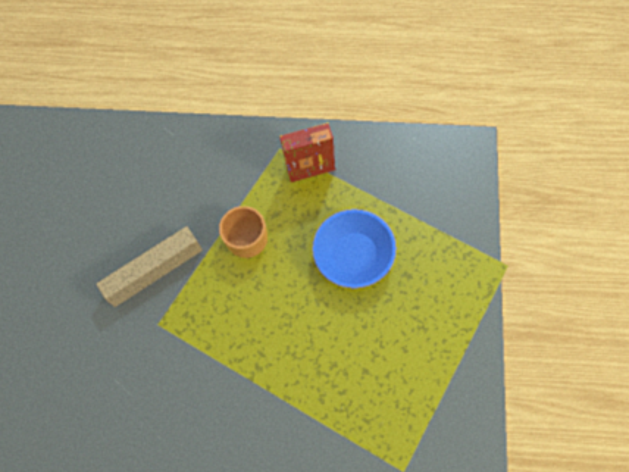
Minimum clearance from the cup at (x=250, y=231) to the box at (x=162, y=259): 2.8 centimetres
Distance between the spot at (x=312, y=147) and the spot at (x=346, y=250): 12.8 centimetres
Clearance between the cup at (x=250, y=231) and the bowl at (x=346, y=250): 5.8 centimetres
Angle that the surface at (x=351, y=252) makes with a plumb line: 90 degrees
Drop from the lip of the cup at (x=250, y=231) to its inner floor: 3.3 centimetres
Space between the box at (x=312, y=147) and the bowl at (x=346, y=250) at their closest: 6.8 centimetres
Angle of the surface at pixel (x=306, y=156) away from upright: 0 degrees
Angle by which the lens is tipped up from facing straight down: 22 degrees
